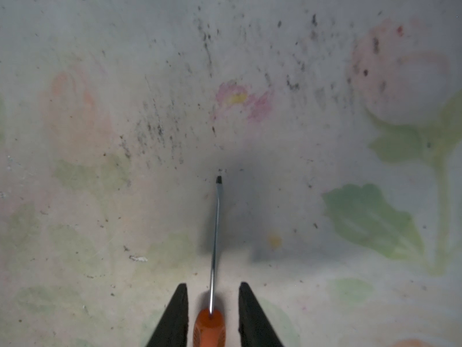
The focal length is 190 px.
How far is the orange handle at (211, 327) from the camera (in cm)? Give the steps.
Real size ≈ 1.7 cm
Opposite edges: (194, 327), (225, 327)
Size in pixels = 225 − 194 = 31 px
Distance = focal length × real size ÷ size in pixels = 190 × 1.7 ÷ 31 = 10.4 cm
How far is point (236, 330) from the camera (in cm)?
11.7
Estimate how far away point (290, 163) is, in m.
0.096
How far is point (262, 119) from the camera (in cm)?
9.4
